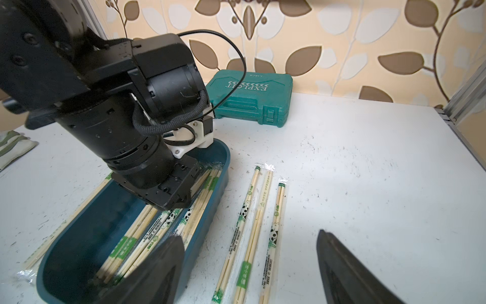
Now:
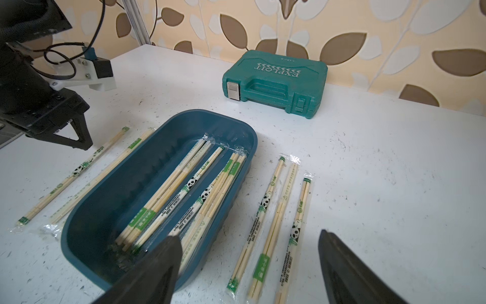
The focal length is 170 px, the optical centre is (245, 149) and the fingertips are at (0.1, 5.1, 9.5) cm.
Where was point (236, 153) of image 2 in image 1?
[215, 169]
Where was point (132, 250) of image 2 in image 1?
[114, 281]
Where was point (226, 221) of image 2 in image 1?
[208, 236]
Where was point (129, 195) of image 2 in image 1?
[109, 226]
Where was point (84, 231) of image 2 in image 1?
[62, 269]
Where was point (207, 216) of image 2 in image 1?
[190, 234]
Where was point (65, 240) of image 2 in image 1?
[41, 281]
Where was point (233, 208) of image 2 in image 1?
[213, 222]
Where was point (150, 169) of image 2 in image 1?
[129, 197]
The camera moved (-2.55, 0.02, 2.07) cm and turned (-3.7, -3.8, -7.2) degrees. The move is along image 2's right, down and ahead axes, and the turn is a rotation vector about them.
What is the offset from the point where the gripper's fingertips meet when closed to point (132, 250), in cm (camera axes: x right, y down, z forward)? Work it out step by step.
Match in image 1: (114, 281)
Lens distortion: small
Corrected for the turn = (114, 281) rotated by (3.7, 3.8, 7.2) degrees = (123, 244)
Parallax in x = 123 - 132 = -9 px, too small to triangulate
Estimated depth: about 22.7 cm
Right of the camera: about -15.2 cm
Down from the camera: about 12.6 cm
From the fingertips = (right, down, depth) - fingertips = (-15.2, 12.6, 22.7) - (0.1, 5.1, 9.5) = (-15.3, 7.5, 13.2) cm
Between the fingers? no
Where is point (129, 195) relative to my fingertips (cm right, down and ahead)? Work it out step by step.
Match in image 1: (109, 226)
Lens distortion: small
Corrected for the turn = (109, 226) rotated by (3.7, 3.8, 7.2) degrees = (122, 194)
Parallax in x = 122 - 129 = -7 px, too small to triangulate
Estimated depth: about 26.0 cm
Right of the camera: about -17.8 cm
Down from the camera: about 6.6 cm
From the fingertips = (right, down, depth) - fingertips = (-17.8, 6.6, 26.0) - (0.1, 5.1, 9.5) = (-17.9, 1.5, 16.5) cm
Between the fingers? no
